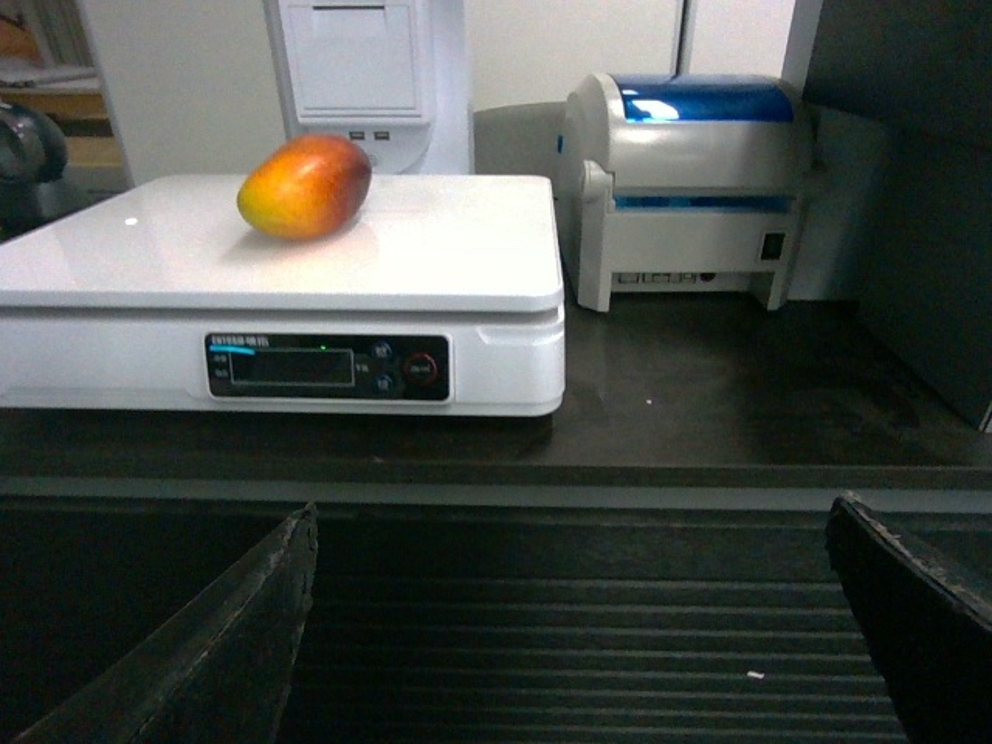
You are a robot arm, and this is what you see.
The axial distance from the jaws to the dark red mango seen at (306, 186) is 0.299 meters.
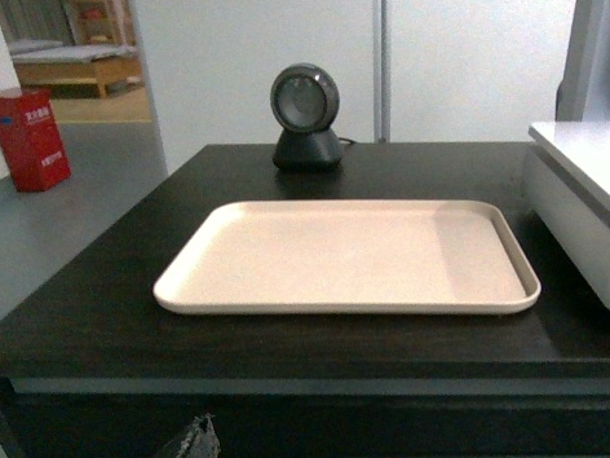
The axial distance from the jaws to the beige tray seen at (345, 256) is 0.360 meters.
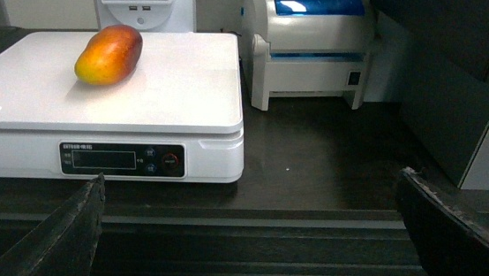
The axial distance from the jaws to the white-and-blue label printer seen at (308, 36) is 0.401 meters.
